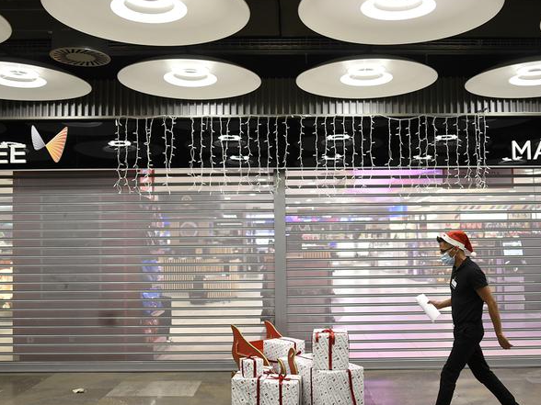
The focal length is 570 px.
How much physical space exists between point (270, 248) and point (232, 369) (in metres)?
1.56

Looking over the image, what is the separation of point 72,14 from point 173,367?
15.2 ft

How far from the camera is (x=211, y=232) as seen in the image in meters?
7.15

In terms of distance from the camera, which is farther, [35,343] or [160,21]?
[35,343]

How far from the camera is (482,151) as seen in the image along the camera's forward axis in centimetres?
688

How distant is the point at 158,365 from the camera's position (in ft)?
23.0

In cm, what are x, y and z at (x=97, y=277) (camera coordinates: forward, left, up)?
(717, 215, -95)

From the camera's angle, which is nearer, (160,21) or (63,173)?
(160,21)

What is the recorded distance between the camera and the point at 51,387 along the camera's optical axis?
6288 millimetres

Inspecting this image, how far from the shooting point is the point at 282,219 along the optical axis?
706cm

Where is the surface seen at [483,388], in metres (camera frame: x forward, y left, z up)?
(5.83, -2.25, -1.96)

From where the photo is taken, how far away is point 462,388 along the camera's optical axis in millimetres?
5828

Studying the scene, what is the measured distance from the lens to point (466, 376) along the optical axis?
648cm

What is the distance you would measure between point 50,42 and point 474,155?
5.12 meters

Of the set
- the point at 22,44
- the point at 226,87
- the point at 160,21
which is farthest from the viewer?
the point at 22,44

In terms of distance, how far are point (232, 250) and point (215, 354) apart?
130 cm

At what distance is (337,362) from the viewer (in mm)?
4905

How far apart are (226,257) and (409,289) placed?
7.63ft

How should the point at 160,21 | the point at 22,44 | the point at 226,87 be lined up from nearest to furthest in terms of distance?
1. the point at 160,21
2. the point at 226,87
3. the point at 22,44

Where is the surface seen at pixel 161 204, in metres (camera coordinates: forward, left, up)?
(7.22, 1.37, -0.03)

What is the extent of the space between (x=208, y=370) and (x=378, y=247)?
260cm

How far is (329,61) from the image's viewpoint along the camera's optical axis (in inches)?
183

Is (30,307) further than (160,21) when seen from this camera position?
Yes
